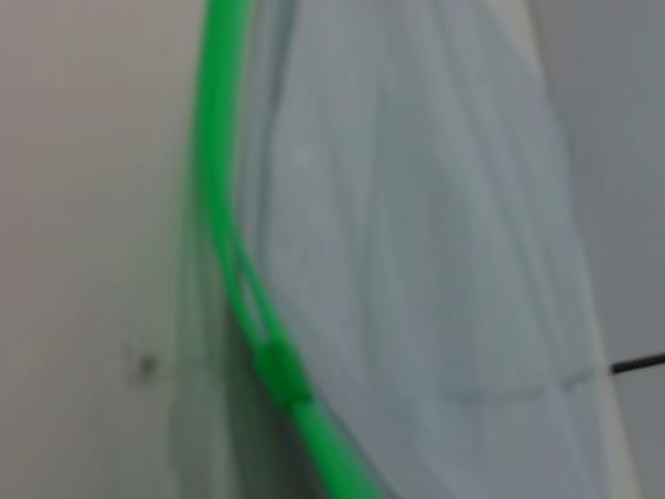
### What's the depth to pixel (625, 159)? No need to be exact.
around 44 cm

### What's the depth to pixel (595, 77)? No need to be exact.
around 45 cm

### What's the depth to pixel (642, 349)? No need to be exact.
around 42 cm

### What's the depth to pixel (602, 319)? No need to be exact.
around 43 cm

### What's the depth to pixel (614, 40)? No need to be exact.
around 45 cm

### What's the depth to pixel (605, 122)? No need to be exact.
around 45 cm

